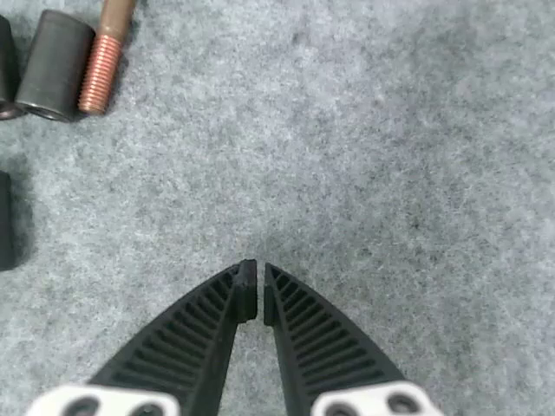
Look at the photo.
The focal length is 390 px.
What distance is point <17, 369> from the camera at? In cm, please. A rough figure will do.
13cm.
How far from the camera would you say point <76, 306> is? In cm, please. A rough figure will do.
13cm.
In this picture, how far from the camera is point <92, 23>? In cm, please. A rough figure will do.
14cm.
